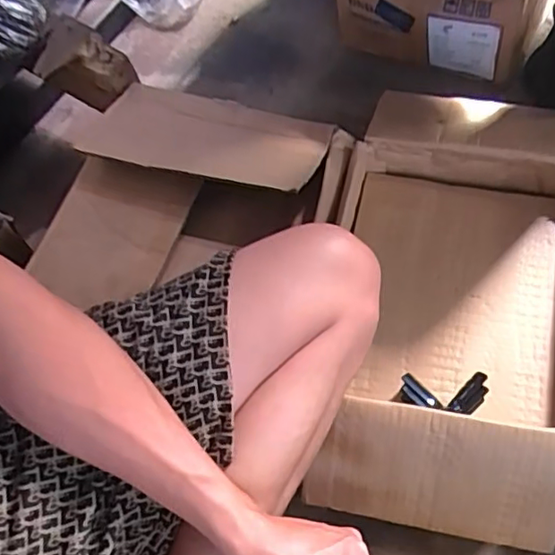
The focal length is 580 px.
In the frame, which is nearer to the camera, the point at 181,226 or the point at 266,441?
the point at 266,441

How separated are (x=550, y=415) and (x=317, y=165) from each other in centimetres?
37.2

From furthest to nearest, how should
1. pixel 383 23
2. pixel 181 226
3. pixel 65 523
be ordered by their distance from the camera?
1. pixel 383 23
2. pixel 181 226
3. pixel 65 523

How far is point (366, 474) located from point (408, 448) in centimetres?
5.3

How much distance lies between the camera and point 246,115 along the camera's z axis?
730mm

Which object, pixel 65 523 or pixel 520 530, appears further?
pixel 520 530

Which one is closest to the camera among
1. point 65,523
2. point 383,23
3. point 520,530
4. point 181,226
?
point 65,523

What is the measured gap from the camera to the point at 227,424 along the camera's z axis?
45.9 centimetres

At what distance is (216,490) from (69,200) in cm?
42.6

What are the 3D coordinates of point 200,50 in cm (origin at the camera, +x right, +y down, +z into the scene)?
(-10.5, -33.2, 99.3)

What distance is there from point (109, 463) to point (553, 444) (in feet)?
1.24

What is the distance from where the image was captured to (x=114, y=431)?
41.2 cm

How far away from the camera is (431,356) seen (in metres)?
0.61

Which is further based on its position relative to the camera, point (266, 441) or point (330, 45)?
point (330, 45)

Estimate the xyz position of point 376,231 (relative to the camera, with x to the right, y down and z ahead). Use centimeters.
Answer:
(12.4, -4.9, 70.9)

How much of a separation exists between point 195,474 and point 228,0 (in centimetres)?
83.1

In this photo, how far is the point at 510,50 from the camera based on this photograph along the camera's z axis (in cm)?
85.0

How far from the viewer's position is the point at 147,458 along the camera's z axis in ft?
1.36

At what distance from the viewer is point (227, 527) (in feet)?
1.33

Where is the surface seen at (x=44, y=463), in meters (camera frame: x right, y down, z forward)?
(-0.168, 0.142, 0.446)

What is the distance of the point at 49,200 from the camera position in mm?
901

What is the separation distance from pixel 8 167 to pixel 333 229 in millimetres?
617

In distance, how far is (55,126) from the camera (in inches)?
37.54
